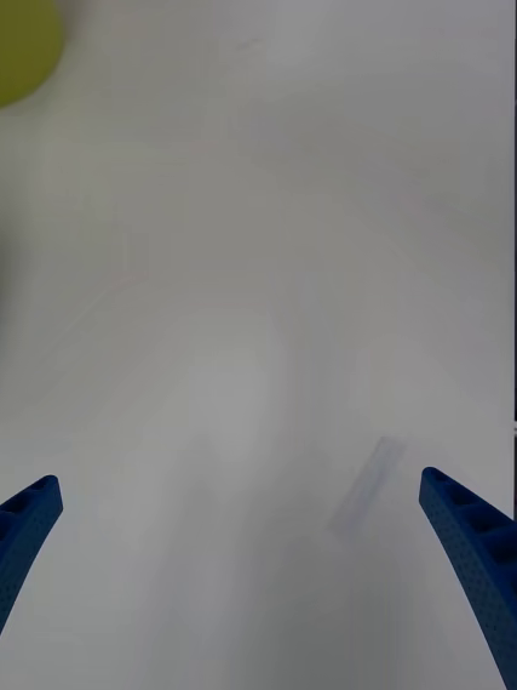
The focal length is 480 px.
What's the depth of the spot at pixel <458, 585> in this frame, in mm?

338

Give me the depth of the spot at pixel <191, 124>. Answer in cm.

42.8

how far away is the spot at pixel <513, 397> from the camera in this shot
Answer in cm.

37.4

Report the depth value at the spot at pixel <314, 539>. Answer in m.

0.344

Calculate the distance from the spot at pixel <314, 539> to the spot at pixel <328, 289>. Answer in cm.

19.2

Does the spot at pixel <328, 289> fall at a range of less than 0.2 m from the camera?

no

